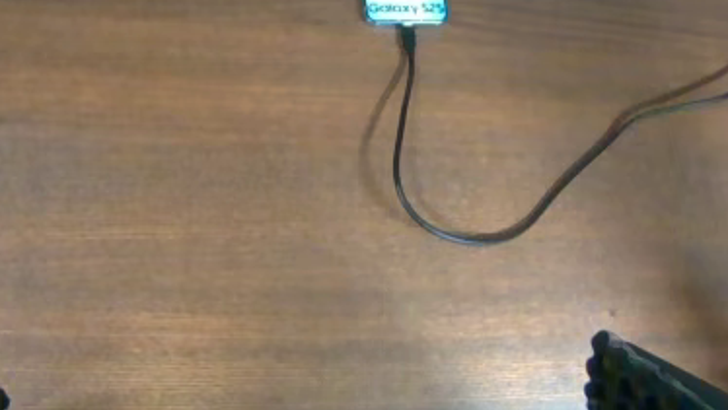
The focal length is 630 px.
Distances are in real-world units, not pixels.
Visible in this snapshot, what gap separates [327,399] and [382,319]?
0.066 m

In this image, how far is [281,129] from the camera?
18.43 inches

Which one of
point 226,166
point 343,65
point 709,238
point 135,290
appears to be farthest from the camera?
point 709,238

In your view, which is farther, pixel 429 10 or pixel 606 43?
pixel 606 43

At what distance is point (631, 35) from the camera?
0.576 m

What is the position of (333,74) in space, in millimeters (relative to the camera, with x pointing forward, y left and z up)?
(489, 24, 102)

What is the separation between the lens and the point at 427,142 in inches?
19.63

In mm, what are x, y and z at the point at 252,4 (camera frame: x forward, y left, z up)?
(483, 89, 158)

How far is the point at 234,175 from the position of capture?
0.451 metres

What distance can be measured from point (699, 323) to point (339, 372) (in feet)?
0.961

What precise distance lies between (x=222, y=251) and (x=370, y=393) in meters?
0.141

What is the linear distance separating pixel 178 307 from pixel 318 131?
0.538 ft

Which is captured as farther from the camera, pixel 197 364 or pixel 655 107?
pixel 655 107

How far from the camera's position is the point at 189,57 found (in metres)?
0.460

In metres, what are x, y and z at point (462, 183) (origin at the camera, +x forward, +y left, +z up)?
(0.500, -0.074, 0.017)

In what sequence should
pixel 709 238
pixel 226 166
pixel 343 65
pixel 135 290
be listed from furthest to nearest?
pixel 709 238 → pixel 343 65 → pixel 226 166 → pixel 135 290

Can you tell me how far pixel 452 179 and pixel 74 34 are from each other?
12.02 inches

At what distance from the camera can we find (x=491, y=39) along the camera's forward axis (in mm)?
535

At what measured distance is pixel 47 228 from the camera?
16.08 inches

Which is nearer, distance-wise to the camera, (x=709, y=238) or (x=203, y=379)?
(x=203, y=379)

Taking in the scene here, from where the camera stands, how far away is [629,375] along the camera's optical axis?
9.4cm

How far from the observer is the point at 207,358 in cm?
42.1

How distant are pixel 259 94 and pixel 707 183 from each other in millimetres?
383
